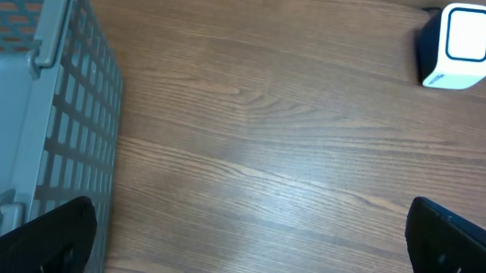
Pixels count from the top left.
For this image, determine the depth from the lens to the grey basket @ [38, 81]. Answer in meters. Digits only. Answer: 0.208
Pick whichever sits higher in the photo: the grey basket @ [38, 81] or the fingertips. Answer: the grey basket @ [38, 81]
